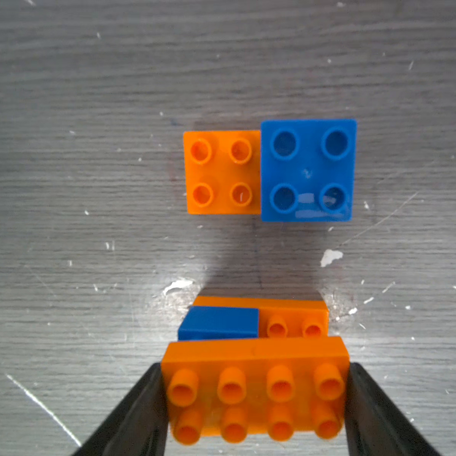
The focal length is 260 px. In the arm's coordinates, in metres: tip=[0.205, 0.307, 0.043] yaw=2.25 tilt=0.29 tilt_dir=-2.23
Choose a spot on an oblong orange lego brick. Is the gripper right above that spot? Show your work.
Oblong orange lego brick: pixel (288, 317)
Going straight down, the gripper lands at: (264, 374)
Error right in the image ~ 0.008 m
Error up in the image ~ 0.010 m
Image right, in the arm's axes = (cos(yaw), sin(yaw)) = (cos(2.25), sin(2.25)) = (-0.628, 0.778)
Image up, in the arm's axes = (-sin(yaw), cos(yaw)) = (-0.778, -0.628)
Move = error right * image right + error up * image up = 0.008 * (-0.628, 0.778) + 0.010 * (-0.778, -0.628) = (-0.013, 0.000) m
Goal = tip + move = (0.205, 0.307) + (-0.013, 0.000) = (0.192, 0.307) m
Length of the move = sqrt((-0.013)**2 + 0.000**2) = 0.013 m
Lined up (within 0.02 m)? 0.013 < 0.02, so yes
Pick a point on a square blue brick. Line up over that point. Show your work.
Square blue brick: pixel (308, 149)
Going straight down, the gripper lands at: (264, 374)
Error right in the image ~ 0.013 m
Error up in the image ~ 0.076 m
Image right, in the arm's axes = (cos(yaw), sin(yaw)) = (cos(2.25), sin(2.25)) = (-0.628, 0.778)
Image up, in the arm's axes = (-sin(yaw), cos(yaw)) = (-0.778, -0.628)
Move = error right * image right + error up * image up = 0.013 * (-0.628, 0.778) + 0.076 * (-0.778, -0.628) = (-0.067, -0.038) m
Goal = tip + move = (0.205, 0.307) + (-0.067, -0.038) = (0.138, 0.269) m
Length of the move = sqrt((-0.067)**2 + (-0.038)**2) = 0.077 m
Lined up before moving (within 0.02 m)? 0.077 >= 0.02, so no
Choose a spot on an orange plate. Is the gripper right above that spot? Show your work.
Orange plate: pixel (222, 154)
Going straight down, the gripper lands at: (264, 374)
Error right in the image ~ -0.020 m
Error up in the image ~ 0.075 m
Image right, in the arm's axes = (cos(yaw), sin(yaw)) = (cos(2.25), sin(2.25)) = (-0.628, 0.778)
Image up, in the arm's axes = (-sin(yaw), cos(yaw)) = (-0.778, -0.628)
Move = error right * image right + error up * image up = -0.020 * (-0.628, 0.778) + 0.075 * (-0.778, -0.628) = (-0.046, -0.063) m
Goal = tip + move = (0.205, 0.307) + (-0.046, -0.063) = (0.159, 0.244) m
Length of the move = sqrt((-0.046)**2 + (-0.063)**2) = 0.078 m
Lined up (within 0.02 m)? 0.078 >= 0.02, so no
